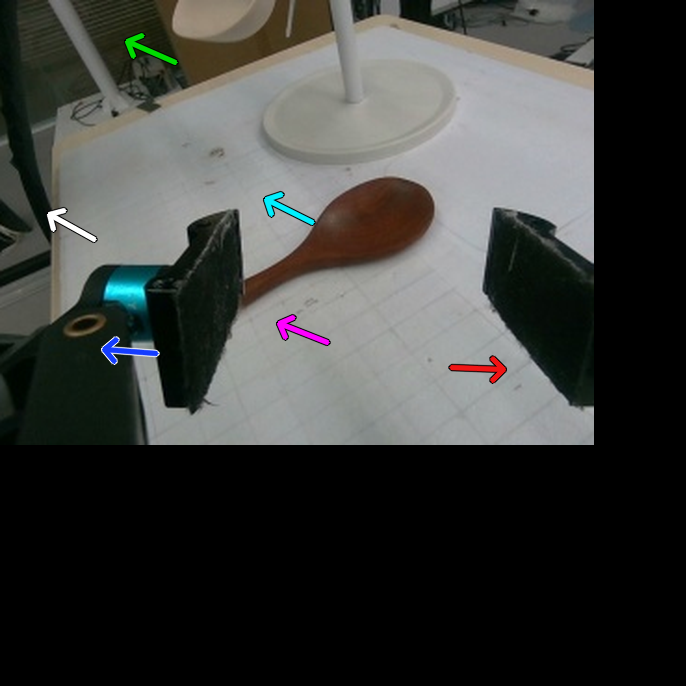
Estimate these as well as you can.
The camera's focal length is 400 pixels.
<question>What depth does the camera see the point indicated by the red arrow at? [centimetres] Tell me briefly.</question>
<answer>Looks like 20.3 centimetres.</answer>
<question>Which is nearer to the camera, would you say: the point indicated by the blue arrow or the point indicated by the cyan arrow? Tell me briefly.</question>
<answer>The point indicated by the blue arrow is the nearer one.</answer>
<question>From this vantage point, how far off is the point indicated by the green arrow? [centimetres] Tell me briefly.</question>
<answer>The point indicated by the green arrow sits about 242.7 centimetres away.</answer>
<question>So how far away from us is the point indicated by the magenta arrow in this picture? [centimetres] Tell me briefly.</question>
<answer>Its depth is about 26.0 centimetres.</answer>
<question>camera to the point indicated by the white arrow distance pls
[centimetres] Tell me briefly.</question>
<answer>It's about 44.1 centimetres away.</answer>
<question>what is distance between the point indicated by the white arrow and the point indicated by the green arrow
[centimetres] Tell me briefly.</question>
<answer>The distance is about 236.7 centimetres.</answer>
